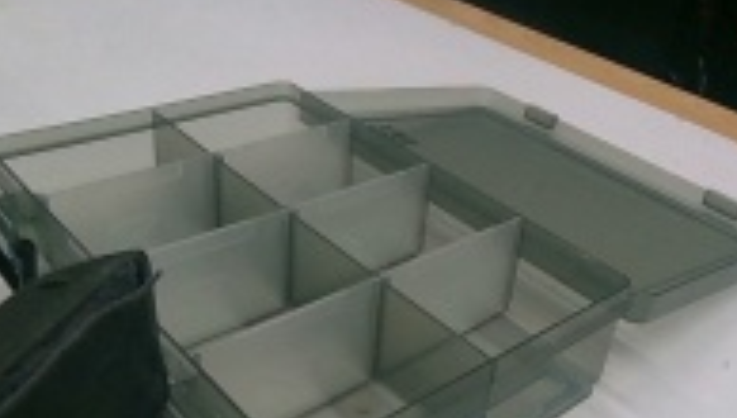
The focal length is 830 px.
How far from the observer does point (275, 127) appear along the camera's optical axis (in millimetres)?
378

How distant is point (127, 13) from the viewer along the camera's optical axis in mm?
579

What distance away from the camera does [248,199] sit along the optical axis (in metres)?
0.304

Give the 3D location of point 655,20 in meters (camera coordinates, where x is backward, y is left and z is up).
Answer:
(-1.543, -0.554, 0.363)

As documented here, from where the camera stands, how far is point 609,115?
18.97 inches

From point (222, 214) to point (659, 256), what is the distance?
0.178 metres

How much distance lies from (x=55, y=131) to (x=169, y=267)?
0.096m

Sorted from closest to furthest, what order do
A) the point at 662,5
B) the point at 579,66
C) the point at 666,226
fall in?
the point at 666,226 → the point at 579,66 → the point at 662,5

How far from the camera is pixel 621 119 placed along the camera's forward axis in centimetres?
47.9

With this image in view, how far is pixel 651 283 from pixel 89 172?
223 mm

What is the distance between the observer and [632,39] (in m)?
1.583

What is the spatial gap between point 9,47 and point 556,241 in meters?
0.371

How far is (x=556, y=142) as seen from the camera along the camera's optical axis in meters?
0.427

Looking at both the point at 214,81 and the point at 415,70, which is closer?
the point at 214,81

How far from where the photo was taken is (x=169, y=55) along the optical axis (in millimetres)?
516

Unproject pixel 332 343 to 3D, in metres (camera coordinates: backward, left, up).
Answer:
(-0.247, 0.010, -0.040)

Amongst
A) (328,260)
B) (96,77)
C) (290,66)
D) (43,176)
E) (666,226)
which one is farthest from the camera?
(290,66)

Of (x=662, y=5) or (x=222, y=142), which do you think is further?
(x=662, y=5)

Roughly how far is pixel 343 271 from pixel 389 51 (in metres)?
0.314

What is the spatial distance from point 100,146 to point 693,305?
0.240 m

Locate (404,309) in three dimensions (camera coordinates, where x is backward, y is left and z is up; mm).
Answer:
(-242, -11, -30)

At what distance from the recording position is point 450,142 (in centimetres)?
41.0
